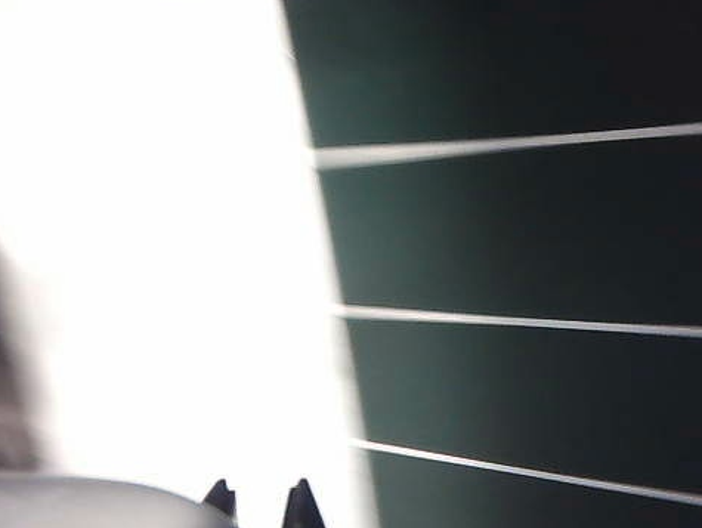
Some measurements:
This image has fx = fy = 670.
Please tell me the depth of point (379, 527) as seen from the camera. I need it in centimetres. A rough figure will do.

36 cm

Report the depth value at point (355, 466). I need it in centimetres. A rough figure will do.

35 cm

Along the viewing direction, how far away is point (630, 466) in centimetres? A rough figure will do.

29 cm

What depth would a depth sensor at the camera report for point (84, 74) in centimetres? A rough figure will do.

26 cm

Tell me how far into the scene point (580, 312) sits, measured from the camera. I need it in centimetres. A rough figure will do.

27 cm

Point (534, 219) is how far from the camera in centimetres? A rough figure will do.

27 cm

